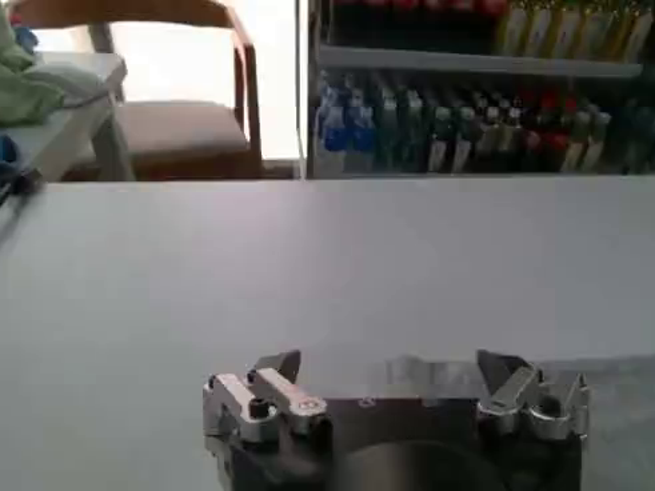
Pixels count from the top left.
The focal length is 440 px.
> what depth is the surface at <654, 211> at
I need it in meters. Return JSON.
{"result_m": 0.409}
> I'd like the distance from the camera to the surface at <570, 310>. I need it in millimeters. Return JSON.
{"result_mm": 299}
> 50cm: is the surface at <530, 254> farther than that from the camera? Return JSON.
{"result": false}
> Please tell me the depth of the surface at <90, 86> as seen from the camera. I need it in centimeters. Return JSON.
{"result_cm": 54.6}
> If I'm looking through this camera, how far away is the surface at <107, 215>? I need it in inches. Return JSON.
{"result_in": 14.5}
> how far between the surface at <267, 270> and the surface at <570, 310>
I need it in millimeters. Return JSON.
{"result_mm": 219}
